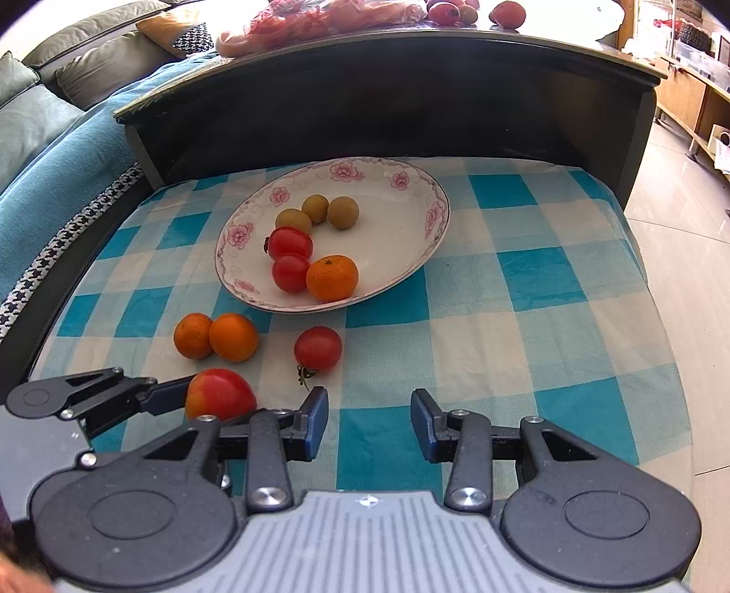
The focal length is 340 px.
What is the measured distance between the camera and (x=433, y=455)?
0.315 ft

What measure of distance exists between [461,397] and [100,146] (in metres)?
0.535

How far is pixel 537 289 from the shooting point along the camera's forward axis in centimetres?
21.1

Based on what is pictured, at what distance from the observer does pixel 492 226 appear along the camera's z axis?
0.256 meters

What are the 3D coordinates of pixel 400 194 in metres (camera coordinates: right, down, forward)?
(0.028, -0.105, 0.276)

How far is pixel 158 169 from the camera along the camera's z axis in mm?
384

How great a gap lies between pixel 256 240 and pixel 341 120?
0.159 meters

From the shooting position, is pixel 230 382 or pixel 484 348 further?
pixel 484 348

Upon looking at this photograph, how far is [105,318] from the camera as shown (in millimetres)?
263

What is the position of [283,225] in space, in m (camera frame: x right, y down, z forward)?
(-0.067, -0.073, 0.257)

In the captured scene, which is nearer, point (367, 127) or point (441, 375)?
point (441, 375)

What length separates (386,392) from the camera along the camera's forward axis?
191 millimetres

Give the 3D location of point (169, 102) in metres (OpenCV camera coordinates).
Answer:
(-0.230, -0.249, 0.286)

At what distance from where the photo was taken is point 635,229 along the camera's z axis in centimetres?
60.8

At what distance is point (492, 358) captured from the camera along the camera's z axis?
190 millimetres

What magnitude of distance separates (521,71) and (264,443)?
13.44 inches

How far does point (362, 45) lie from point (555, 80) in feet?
0.594

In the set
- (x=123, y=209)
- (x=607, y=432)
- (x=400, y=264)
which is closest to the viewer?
(x=607, y=432)

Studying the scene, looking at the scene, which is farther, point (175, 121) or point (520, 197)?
point (175, 121)

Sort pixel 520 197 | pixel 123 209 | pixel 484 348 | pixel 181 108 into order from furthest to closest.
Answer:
1. pixel 123 209
2. pixel 181 108
3. pixel 520 197
4. pixel 484 348

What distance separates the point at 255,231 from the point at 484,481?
271 millimetres

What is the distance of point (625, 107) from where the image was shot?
21.8 centimetres

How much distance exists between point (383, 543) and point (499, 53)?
1.102 feet
